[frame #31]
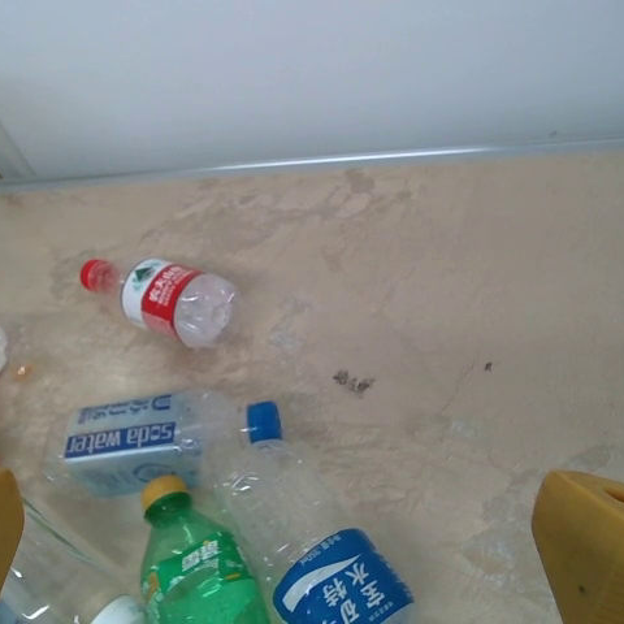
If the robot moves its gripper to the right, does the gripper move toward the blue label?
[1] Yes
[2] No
2
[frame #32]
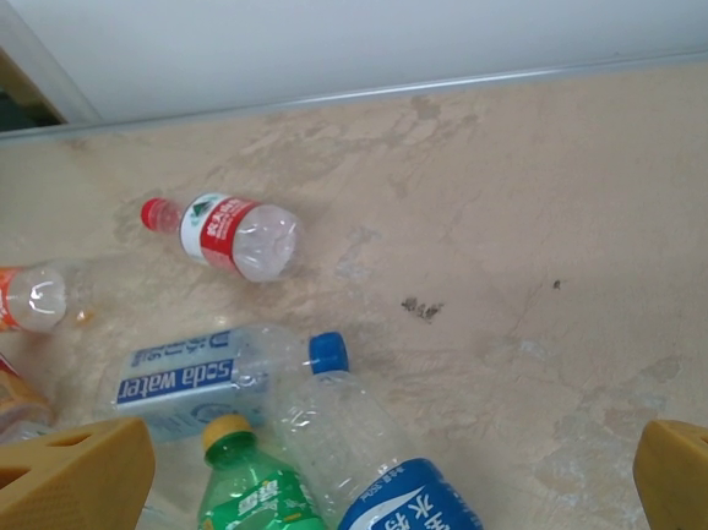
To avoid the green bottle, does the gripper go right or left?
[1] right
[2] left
1
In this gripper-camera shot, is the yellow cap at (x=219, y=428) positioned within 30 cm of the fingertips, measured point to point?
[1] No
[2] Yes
2
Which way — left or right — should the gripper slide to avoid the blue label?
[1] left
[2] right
2
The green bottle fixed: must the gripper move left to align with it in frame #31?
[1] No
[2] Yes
2
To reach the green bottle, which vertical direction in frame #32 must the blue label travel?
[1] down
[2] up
1
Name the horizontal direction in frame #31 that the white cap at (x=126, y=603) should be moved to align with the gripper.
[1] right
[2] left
1
